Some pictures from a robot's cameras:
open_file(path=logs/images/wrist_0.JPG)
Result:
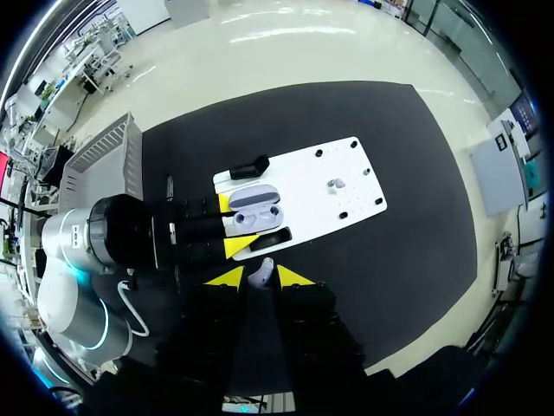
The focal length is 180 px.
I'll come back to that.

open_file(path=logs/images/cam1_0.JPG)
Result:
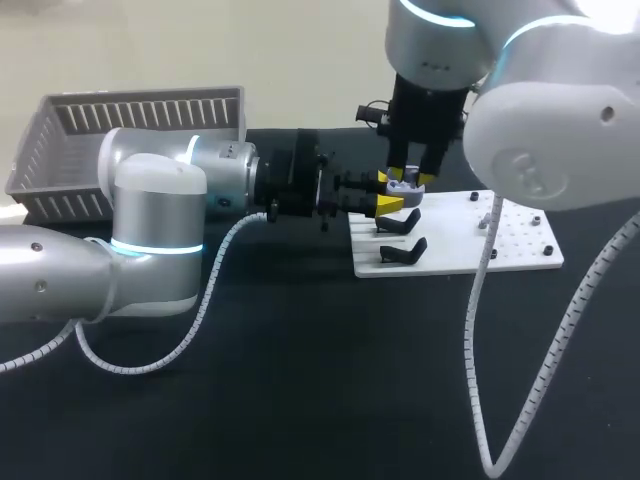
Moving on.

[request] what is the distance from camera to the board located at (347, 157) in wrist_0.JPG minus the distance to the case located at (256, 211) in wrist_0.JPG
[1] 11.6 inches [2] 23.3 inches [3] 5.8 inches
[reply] 3
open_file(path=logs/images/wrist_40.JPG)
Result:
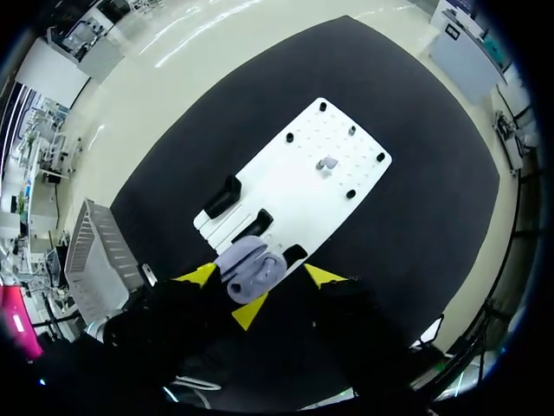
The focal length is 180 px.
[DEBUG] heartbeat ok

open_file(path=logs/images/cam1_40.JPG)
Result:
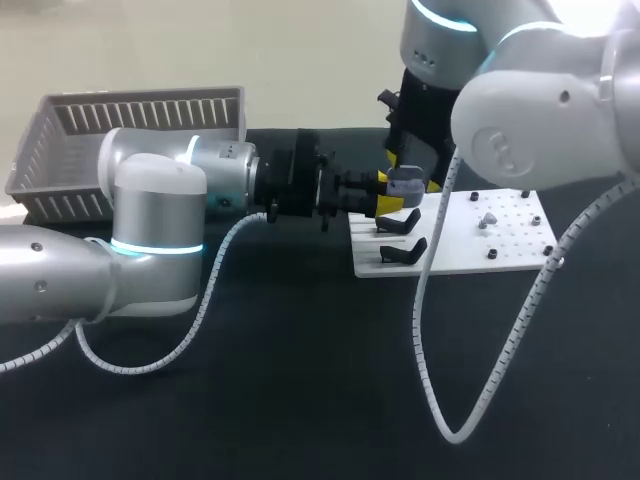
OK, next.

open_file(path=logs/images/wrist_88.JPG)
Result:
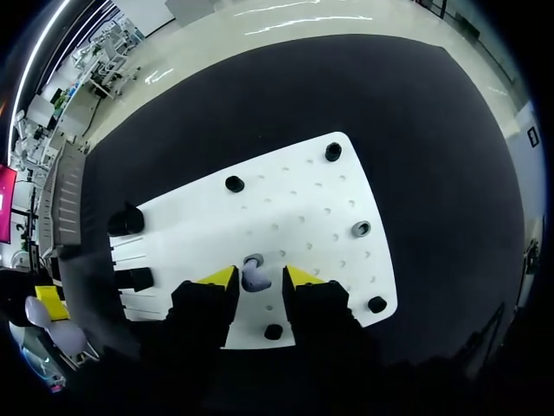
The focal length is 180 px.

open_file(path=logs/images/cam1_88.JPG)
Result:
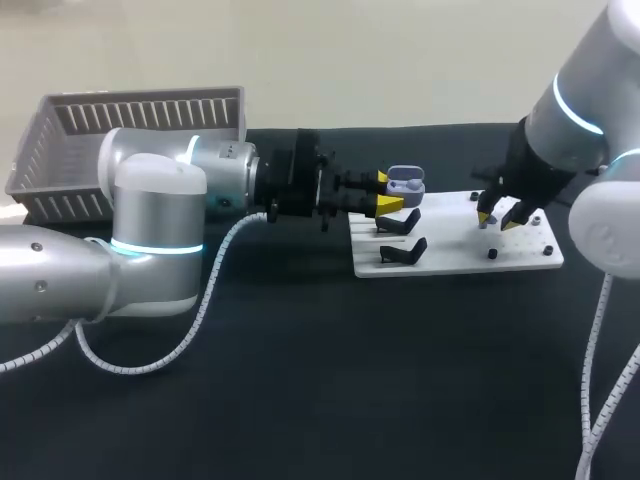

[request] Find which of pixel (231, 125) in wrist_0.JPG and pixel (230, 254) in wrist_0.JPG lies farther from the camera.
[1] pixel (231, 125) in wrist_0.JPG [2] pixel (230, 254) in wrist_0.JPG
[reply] 1
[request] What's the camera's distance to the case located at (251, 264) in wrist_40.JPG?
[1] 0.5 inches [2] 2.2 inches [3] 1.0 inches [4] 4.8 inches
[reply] 4
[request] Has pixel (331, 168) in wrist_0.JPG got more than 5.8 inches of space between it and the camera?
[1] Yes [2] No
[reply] 1
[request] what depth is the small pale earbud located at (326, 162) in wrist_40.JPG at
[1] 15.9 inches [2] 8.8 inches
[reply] 2
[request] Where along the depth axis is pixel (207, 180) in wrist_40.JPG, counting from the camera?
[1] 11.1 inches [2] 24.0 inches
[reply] 1
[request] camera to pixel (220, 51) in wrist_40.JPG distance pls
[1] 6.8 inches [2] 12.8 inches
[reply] 2
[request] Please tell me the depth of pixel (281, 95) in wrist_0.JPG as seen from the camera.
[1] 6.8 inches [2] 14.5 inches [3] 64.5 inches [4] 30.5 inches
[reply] 2
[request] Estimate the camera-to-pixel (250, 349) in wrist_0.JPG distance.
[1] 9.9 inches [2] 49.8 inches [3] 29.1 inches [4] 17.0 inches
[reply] 1
